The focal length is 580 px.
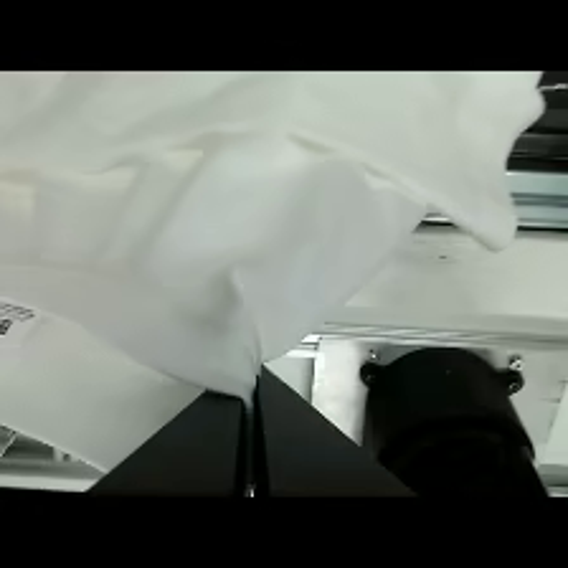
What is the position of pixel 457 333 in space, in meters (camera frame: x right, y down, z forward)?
(0.154, 0.013, 0.425)

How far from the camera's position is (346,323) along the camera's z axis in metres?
0.431

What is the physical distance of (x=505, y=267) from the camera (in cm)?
41.0

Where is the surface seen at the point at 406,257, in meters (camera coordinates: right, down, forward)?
(0.114, -0.041, 0.412)

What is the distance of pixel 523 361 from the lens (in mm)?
418

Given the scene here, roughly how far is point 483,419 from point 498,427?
10 millimetres

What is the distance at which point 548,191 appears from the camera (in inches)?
15.25

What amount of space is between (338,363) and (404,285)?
7.6cm

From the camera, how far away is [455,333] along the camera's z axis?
0.425m

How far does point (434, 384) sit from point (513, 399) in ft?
0.278

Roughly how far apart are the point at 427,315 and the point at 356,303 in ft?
0.174

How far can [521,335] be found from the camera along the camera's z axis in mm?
426

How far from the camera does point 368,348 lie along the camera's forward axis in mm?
430

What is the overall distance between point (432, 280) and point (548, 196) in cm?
9.1

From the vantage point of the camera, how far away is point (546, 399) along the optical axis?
42.8 cm

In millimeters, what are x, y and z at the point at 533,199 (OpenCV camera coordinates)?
(192, -78, 390)

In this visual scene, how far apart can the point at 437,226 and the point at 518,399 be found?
0.470ft

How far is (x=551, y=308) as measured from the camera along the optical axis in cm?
41.9
